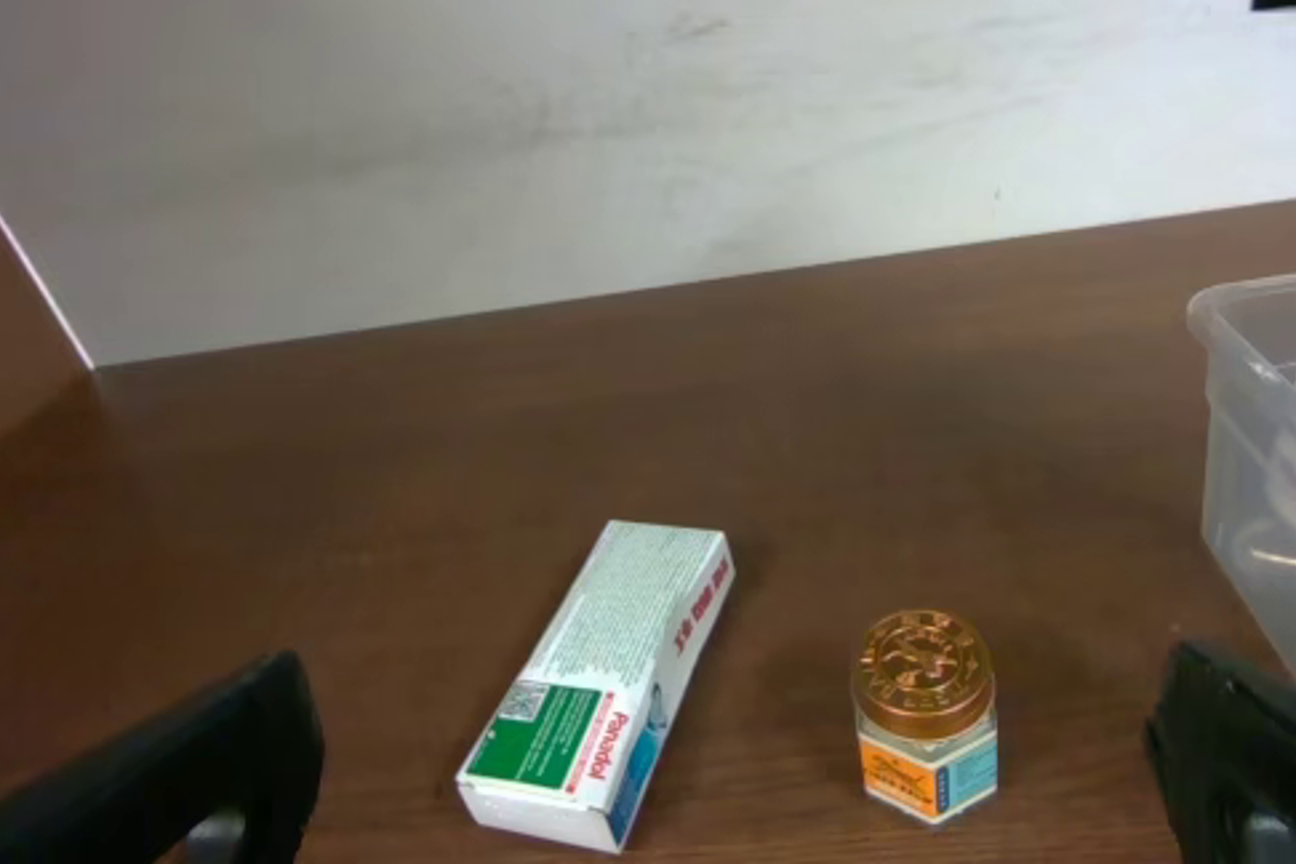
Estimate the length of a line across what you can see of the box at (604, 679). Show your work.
Physical span ≈ 5.2 cm
Edges: (535, 651), (678, 710)
Apparent span = sqrt((678 - 535)^2 + (710 - 651)^2) = 155 px
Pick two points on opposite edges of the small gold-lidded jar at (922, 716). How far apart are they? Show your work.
Physical span ≈ 3.7 cm
Edges: (856, 720), (992, 713)
Apparent span = sqrt((992 - 856)^2 + (720 - 713)^2) = 136 px
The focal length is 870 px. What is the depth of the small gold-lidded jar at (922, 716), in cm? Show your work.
Depth = focal length * physical span / apparent span = 870 * 3.7 / 136 = 23.7 cm
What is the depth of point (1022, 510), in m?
0.363
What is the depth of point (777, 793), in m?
0.268
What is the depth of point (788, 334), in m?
0.534
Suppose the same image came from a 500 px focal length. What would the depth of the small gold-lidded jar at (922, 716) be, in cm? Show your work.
Depth = focal length * physical span / apparent span = 500 * 3.7 / 136 = 13.6 cm
